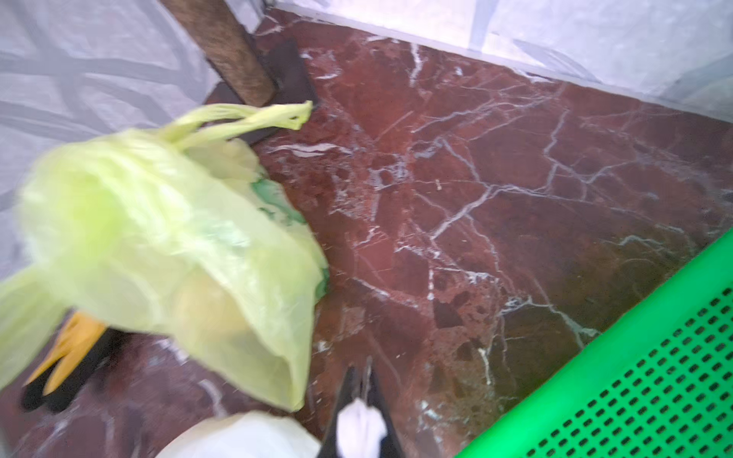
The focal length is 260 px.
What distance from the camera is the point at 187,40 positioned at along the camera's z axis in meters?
0.420

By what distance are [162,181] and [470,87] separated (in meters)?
0.321

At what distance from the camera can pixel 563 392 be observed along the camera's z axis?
0.134 m

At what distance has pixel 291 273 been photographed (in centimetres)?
19.4

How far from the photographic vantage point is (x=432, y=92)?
31.6 centimetres

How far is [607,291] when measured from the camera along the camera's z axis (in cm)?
21.9

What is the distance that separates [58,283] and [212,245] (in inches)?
3.36

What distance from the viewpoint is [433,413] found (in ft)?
0.744

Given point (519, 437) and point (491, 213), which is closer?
point (519, 437)

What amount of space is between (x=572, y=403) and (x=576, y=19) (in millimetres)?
326

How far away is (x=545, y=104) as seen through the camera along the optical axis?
277 mm

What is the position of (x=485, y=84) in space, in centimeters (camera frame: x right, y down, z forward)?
(14.9, -15.9, 30.1)

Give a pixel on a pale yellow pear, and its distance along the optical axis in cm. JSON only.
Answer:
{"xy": [206, 313], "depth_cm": 18.9}

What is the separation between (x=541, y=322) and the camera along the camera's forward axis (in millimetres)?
225

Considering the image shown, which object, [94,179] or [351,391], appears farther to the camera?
[94,179]

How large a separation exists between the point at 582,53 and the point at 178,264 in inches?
16.78

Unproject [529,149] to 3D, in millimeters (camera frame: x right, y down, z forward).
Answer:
(179, -79, 268)

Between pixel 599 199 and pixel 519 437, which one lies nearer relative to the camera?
pixel 519 437
